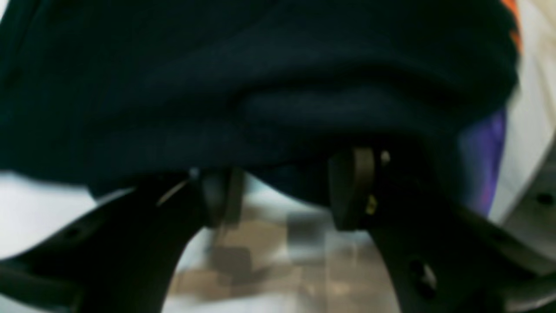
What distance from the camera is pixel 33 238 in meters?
0.092
